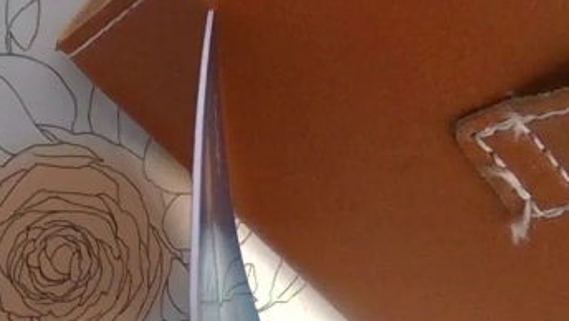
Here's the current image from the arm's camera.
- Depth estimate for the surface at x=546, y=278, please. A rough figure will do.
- 5in.
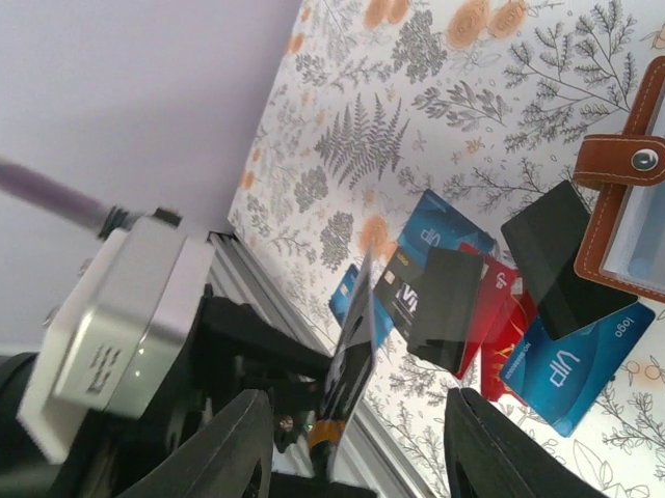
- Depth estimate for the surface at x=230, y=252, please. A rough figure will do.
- 27in.
